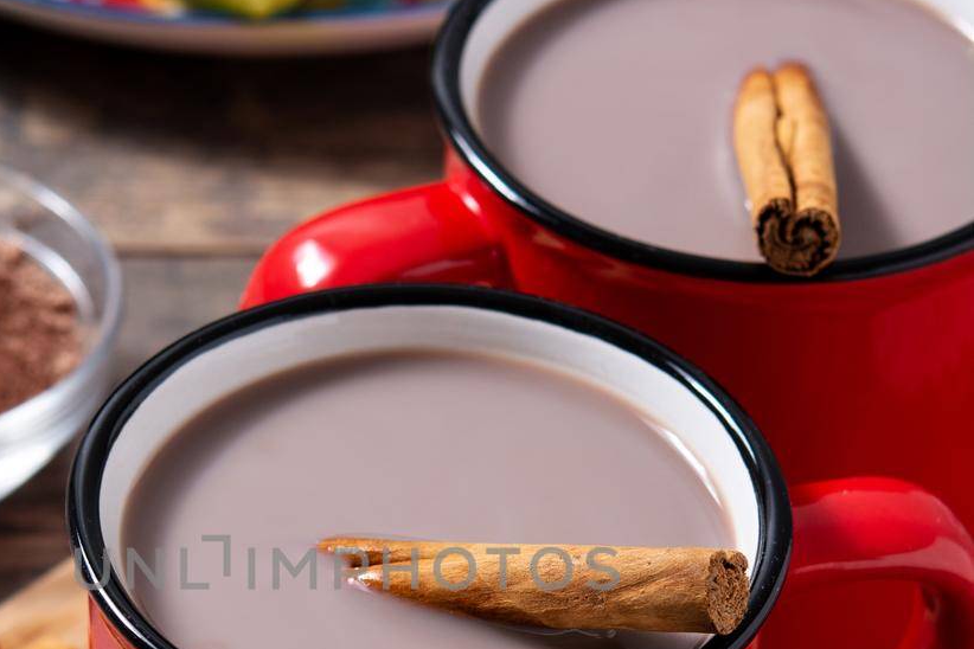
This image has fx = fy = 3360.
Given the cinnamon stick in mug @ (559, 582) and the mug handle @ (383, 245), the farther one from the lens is the mug handle.
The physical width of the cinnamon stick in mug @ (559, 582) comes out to 1.0 centimetres.
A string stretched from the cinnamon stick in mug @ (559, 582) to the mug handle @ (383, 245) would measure 7.7 centimetres.
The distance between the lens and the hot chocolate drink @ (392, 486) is 41.6 centimetres.
